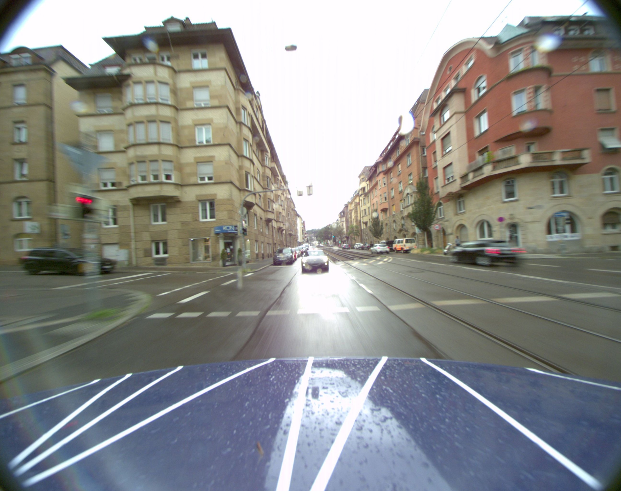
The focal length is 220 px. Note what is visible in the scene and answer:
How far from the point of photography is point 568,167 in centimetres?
1744

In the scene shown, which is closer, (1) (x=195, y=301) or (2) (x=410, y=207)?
(1) (x=195, y=301)

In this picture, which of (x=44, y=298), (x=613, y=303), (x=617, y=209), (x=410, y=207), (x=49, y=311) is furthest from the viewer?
(x=410, y=207)

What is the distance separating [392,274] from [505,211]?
15.2 meters

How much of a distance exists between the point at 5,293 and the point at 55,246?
1383cm

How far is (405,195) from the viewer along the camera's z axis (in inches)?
1450

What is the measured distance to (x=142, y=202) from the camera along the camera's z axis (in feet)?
60.1

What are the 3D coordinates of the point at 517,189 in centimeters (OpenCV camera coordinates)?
(1737, -493, 1837)

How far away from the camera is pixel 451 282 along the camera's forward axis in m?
8.54

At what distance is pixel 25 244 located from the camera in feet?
61.2

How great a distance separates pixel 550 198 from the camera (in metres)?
17.9

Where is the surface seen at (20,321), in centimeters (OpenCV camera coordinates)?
(-676, 170, 506)

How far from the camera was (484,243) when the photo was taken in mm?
21634

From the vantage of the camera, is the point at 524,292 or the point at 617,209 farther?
the point at 617,209

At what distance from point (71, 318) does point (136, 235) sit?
1586 cm

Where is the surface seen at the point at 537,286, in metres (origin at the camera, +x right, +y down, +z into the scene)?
(7.30, 1.24, 7.05)

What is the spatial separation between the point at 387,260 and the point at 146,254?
20.9m

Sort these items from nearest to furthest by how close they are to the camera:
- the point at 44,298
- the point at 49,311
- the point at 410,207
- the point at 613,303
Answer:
the point at 613,303 → the point at 49,311 → the point at 44,298 → the point at 410,207

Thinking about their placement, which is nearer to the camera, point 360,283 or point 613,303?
point 613,303

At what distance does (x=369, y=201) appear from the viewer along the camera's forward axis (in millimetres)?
62580

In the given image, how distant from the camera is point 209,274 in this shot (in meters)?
14.4

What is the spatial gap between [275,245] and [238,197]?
17.4 m

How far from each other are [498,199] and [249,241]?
23.6 metres
